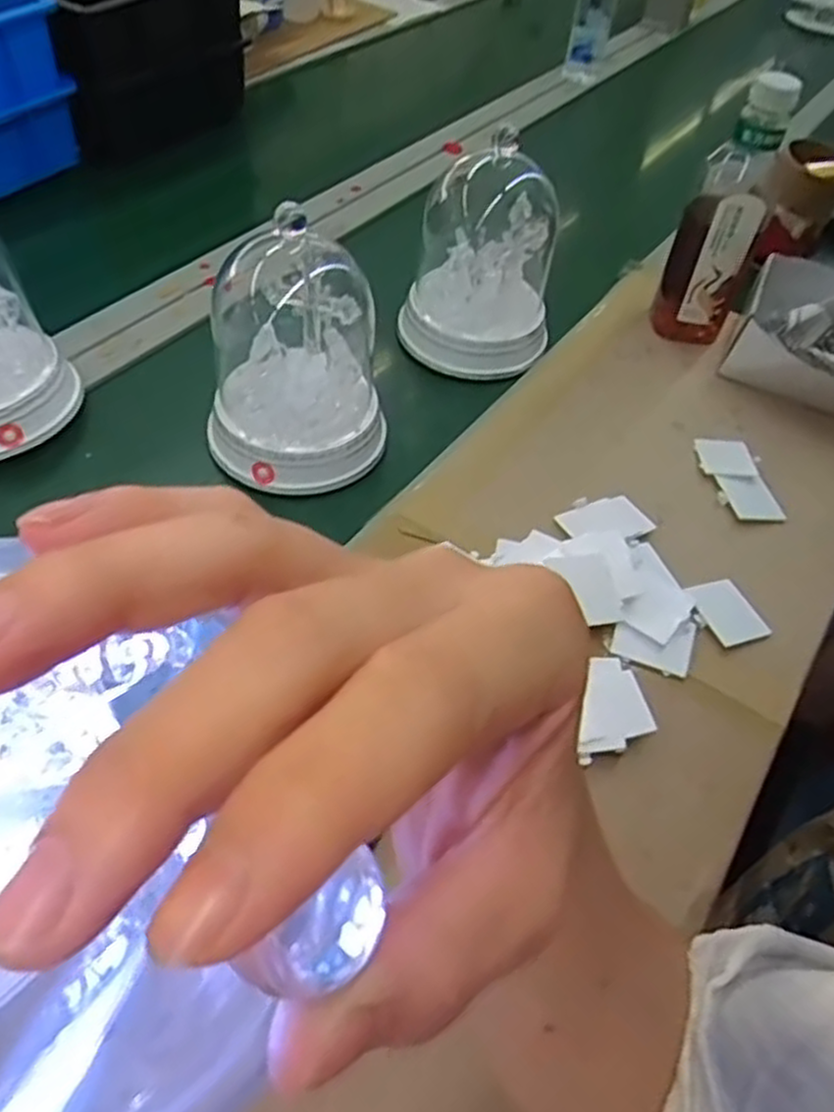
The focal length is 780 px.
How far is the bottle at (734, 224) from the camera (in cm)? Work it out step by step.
Edges: (778, 70), (677, 341)
Real span ≈ 28.6 cm
Span in the image = √((778 − 677)² + (341 − 70)²) = 289 px
Distance = focal length × real span / span in the image = 780 × 28.6 / 289 = 77.2 cm
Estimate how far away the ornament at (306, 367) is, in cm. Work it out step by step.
Edges: (293, 202), (291, 496)
Real span ≈ 23.6 cm
Span in the image = √((293 − 291)² + (496 − 202)²) = 294 px
Distance = focal length × real span / span in the image = 780 × 23.6 / 294 = 62.6 cm
